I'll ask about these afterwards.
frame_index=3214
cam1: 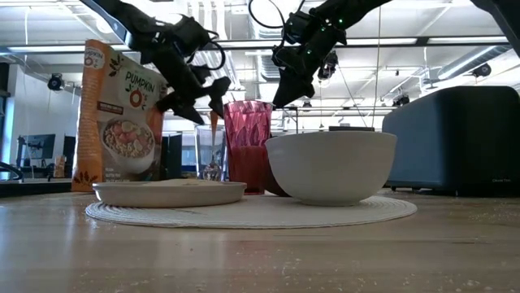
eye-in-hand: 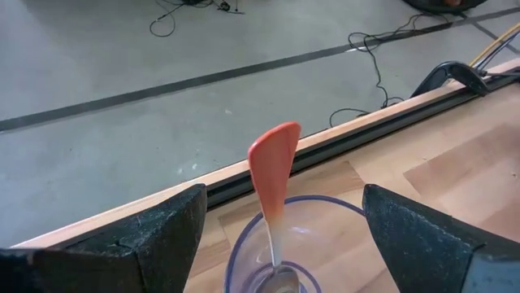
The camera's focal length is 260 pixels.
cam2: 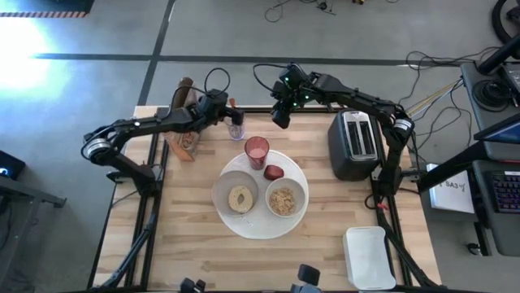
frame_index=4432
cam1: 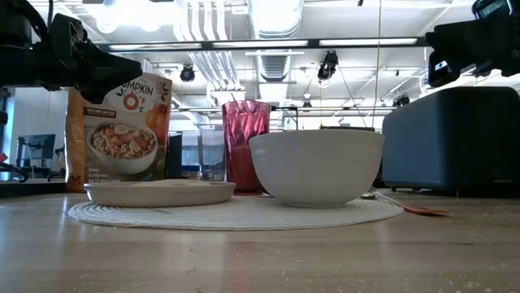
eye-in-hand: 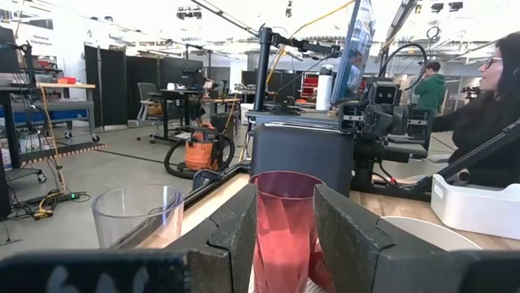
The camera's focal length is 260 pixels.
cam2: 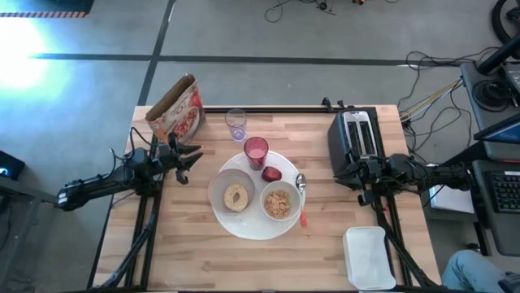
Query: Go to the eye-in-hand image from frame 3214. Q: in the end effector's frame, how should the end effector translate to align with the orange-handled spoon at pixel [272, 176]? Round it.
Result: Jog 1 cm to the left and 1 cm up.
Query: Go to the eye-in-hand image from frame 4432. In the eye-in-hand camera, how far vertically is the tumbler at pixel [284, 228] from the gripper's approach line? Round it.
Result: Shift 11 cm down to line up.
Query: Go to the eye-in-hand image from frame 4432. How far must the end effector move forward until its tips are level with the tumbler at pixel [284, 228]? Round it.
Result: Approximately 13 cm.
